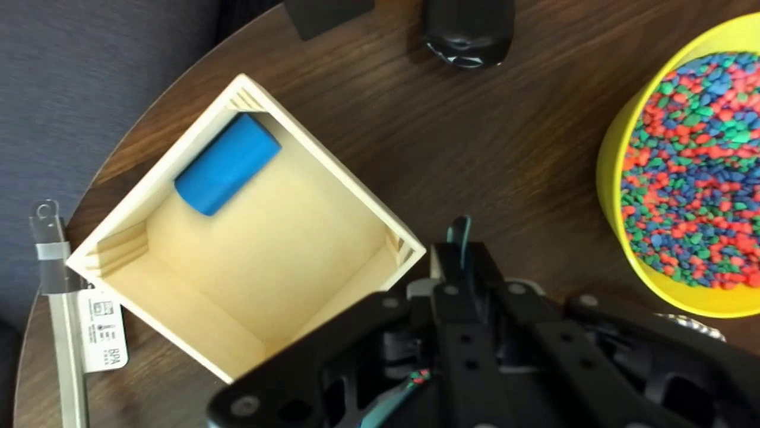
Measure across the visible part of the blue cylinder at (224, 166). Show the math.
True span ~ 7.0 cm
Endpoints: (187, 203), (264, 127)
Span in pixels = sqrt((264 - 187)**2 + (203 - 127)**2) = 108 px
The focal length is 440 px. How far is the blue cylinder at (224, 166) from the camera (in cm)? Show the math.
Depth = focal length * true span / span in pixels = 440 * 7.0 / 108 = 28.5 cm
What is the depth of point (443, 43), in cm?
24.3
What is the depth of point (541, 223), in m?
0.319
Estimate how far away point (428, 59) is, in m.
0.285
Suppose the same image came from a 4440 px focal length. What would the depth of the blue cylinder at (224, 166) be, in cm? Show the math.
Depth = focal length * true span / span in pixels = 4440 * 7.0 / 108 = 287.8 cm
